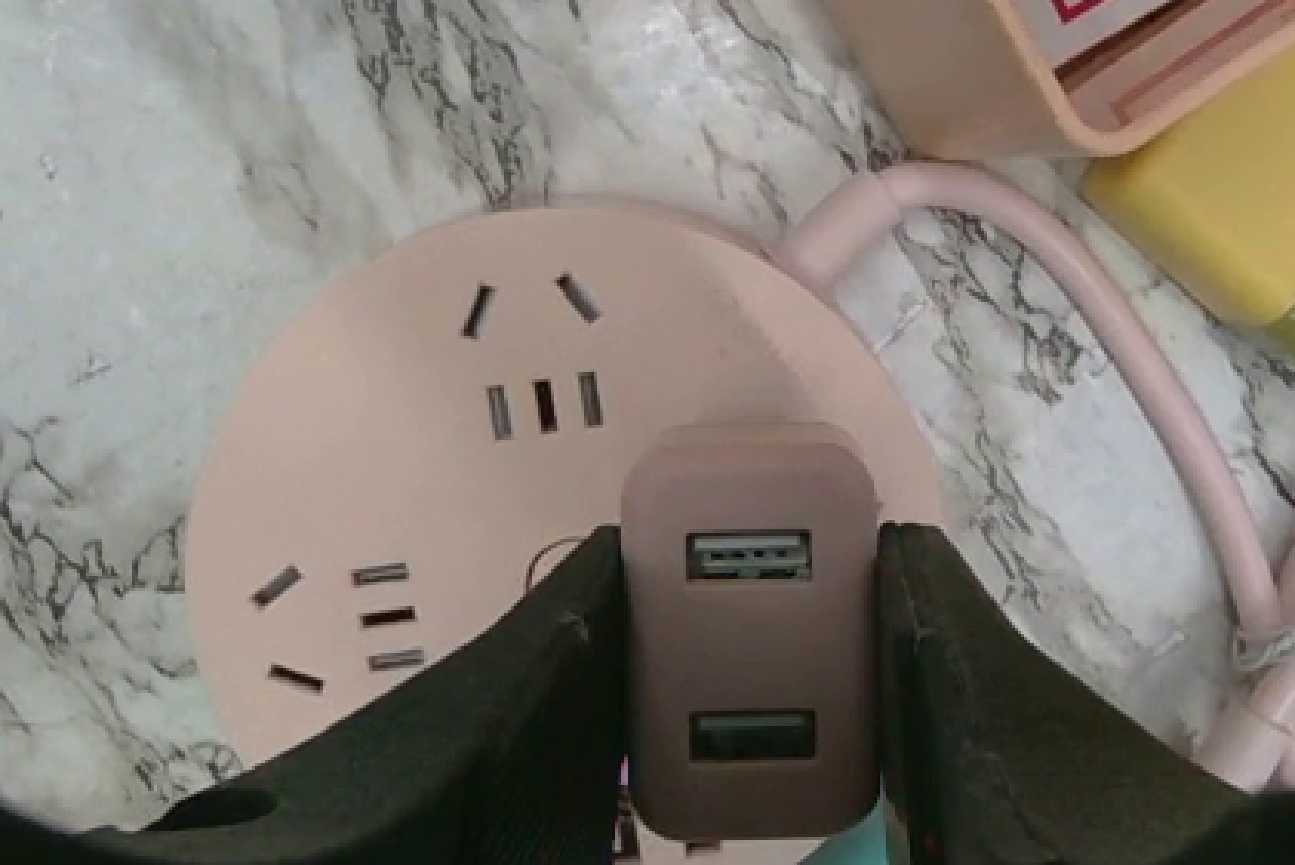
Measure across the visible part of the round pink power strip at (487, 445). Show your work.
Real size: about 9.6 cm
Opposite edges: (189, 550), (845, 320)
Size in the image = sqrt((845 - 189)^2 + (550 - 320)^2) = 695 px
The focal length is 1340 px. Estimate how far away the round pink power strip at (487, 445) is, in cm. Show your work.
Depth = focal length * real size / size in the image = 1340 * 9.6 / 695 = 18.5 cm
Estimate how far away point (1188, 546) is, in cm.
23.0
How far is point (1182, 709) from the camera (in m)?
0.235
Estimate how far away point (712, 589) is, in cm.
13.3
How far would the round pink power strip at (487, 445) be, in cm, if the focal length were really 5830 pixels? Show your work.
Depth = focal length * real size / size in the image = 5830 * 9.6 / 695 = 80.5 cm
